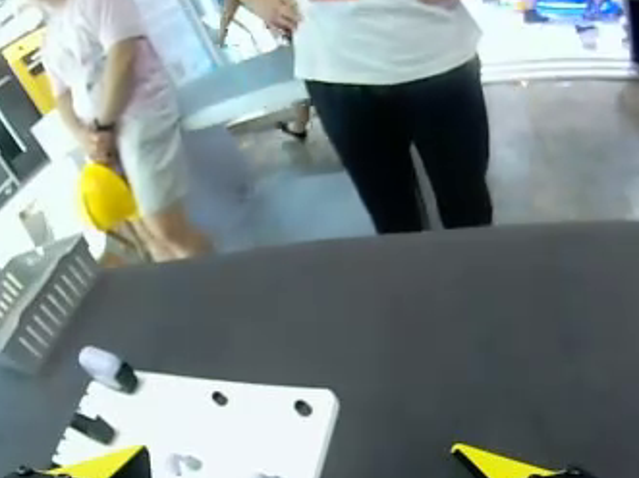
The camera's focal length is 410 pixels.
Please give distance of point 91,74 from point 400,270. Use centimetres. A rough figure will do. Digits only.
117
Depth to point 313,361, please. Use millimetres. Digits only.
325
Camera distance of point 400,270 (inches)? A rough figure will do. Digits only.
15
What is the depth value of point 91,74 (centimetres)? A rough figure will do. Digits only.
105
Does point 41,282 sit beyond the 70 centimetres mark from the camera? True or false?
False
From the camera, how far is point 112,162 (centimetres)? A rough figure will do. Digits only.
119
